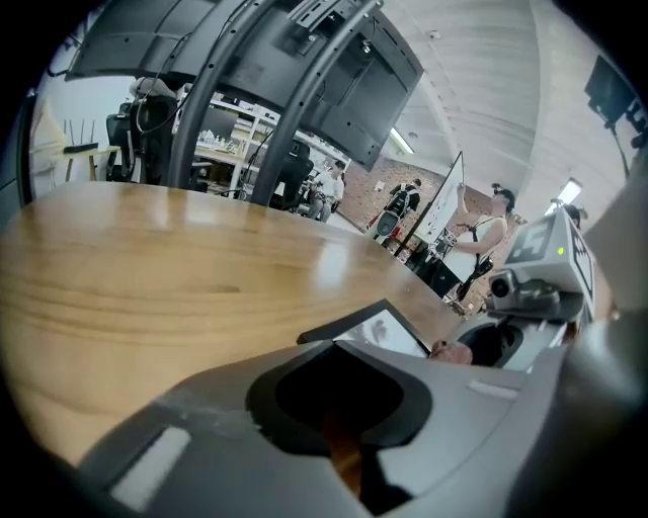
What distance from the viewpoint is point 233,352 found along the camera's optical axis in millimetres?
87

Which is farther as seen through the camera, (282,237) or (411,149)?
(411,149)

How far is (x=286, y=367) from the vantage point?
0.066 metres

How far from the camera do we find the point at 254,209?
312 mm

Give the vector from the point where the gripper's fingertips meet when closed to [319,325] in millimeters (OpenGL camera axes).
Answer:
(-16, -7, -34)

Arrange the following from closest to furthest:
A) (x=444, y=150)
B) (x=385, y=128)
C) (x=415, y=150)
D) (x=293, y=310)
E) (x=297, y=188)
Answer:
(x=293, y=310)
(x=385, y=128)
(x=297, y=188)
(x=444, y=150)
(x=415, y=150)

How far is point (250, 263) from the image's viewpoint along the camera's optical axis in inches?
6.67

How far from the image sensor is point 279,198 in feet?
5.773

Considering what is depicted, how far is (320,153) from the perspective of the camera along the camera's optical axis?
9.018 feet

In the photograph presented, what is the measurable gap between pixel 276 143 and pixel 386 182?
4.447 metres

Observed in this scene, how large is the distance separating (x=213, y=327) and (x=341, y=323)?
0.369ft

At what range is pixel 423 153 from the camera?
2.934m

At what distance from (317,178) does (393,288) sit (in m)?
2.452

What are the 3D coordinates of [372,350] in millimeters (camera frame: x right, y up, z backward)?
(29, -57, -91)

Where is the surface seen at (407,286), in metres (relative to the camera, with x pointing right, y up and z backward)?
(0.196, -0.056, -0.350)

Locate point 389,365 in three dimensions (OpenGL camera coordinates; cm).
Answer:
(3.0, -5.0, -6.4)

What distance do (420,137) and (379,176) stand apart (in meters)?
1.661

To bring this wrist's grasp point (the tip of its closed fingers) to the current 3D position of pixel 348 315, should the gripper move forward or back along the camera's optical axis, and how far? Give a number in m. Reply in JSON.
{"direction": "forward", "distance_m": 0.051}

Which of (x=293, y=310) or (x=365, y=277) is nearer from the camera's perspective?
(x=293, y=310)

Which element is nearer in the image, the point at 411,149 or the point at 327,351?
the point at 327,351

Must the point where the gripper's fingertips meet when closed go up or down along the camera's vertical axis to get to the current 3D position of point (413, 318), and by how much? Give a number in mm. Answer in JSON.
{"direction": "down", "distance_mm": 40}

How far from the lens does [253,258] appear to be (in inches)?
7.10

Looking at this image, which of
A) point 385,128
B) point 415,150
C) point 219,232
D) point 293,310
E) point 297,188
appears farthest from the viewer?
point 415,150

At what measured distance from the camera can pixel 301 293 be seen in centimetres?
17.0

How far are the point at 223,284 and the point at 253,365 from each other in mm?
92

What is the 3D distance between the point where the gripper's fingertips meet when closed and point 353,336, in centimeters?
3.7

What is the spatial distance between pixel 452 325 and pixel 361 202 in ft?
15.305
